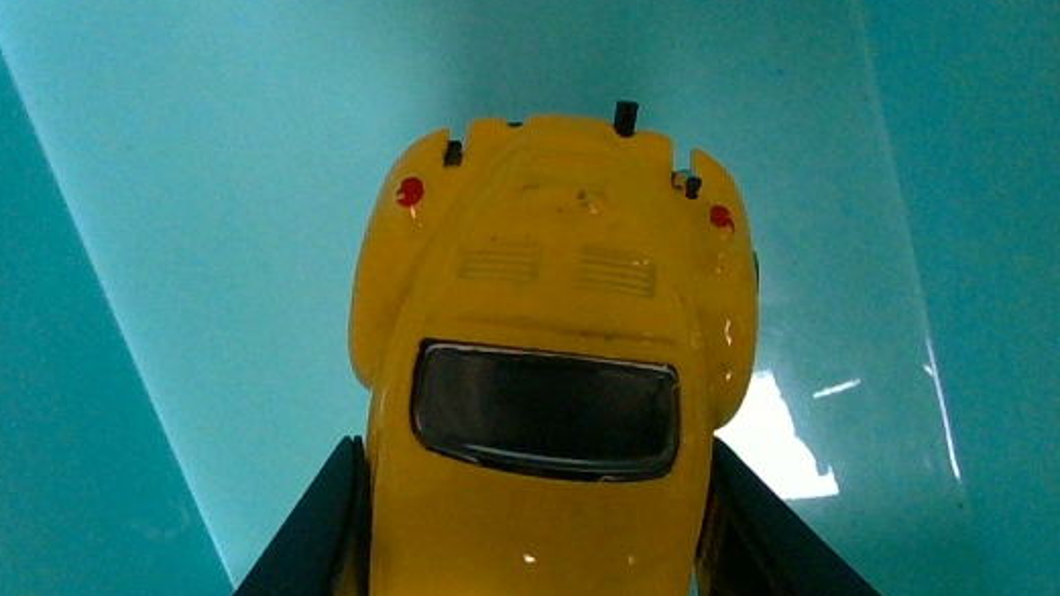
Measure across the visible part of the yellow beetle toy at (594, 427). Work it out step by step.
Real span ≈ 3.4 cm
Edge pixels: (369, 427), (717, 427)
Span in the image = 717 - 369 = 348 px
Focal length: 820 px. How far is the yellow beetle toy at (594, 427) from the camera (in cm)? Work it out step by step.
Depth = focal length * real span / span in the image = 820 * 3.4 / 348 = 8.0 cm
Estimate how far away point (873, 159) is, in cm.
16.3
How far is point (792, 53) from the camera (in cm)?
16.2
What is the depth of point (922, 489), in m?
0.17
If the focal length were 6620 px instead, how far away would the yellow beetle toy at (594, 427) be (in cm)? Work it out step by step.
Depth = focal length * real span / span in the image = 6620 * 3.4 / 348 = 64.7 cm
